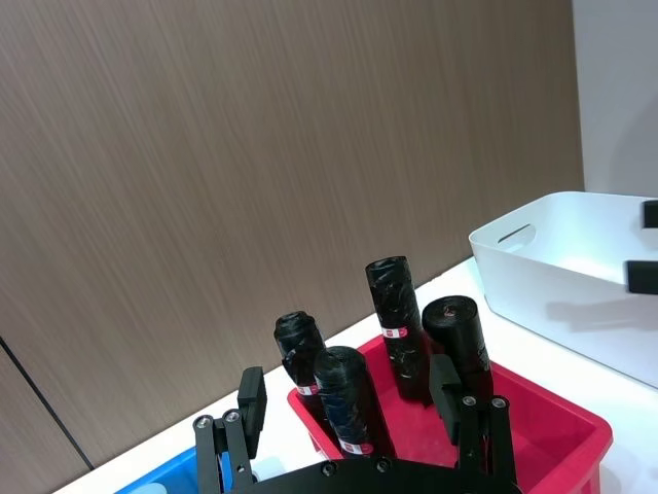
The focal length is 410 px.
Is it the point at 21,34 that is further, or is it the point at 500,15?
the point at 500,15

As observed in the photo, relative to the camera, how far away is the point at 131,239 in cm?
49.1

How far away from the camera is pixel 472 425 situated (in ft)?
0.495

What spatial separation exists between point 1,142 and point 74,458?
0.384 meters

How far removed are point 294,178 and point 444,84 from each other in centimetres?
29.7

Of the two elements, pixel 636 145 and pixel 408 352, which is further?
pixel 636 145

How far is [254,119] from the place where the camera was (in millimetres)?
531

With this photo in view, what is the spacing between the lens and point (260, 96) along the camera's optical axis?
0.529 m

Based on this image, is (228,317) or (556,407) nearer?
(556,407)

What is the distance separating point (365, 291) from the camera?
658 millimetres

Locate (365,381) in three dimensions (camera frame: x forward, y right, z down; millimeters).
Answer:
(303, 26, 105)

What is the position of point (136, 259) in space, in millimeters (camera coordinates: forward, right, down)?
(497, -240, 23)

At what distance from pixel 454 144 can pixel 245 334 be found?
0.457 meters

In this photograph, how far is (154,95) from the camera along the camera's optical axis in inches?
18.75

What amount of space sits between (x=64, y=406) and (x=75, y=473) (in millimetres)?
95

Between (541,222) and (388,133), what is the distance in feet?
0.876

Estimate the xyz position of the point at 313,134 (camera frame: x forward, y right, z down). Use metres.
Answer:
(0.571, -0.025, -0.151)

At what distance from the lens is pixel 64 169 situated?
1.473 ft

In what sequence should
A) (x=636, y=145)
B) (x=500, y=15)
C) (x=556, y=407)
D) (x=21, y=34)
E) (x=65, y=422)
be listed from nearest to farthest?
(x=556, y=407), (x=21, y=34), (x=65, y=422), (x=500, y=15), (x=636, y=145)

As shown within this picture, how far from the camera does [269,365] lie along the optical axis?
60.3 cm

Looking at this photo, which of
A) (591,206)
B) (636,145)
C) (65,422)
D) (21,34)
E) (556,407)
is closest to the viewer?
(556,407)

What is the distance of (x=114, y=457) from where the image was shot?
0.523 meters

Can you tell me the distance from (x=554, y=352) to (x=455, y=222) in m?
0.296
